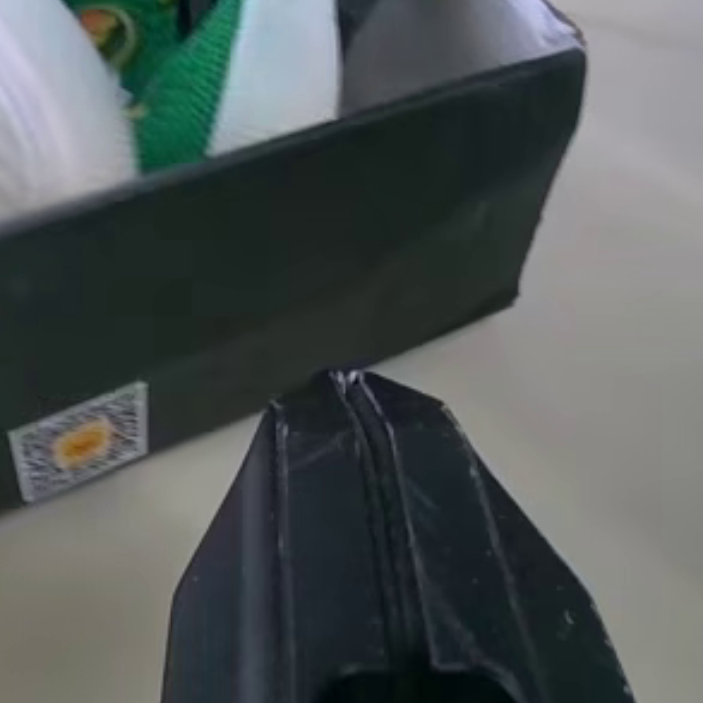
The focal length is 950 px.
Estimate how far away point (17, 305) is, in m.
0.137
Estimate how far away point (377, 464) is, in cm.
7.3
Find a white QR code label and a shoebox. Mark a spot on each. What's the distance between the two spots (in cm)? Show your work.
White QR code label: at (94, 437), depth ≈ 16.8 cm
Shoebox: at (58, 344), depth ≈ 14.6 cm
Difference across the image ≈ 1.6 cm
Depth difference = 16.8 − 14.6 = 2.2 cm
Straight-line distance = √(difference across the image² + depth difference²) = √(1.6² + 2.2²) = 2.7 cm
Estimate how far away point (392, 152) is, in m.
0.152
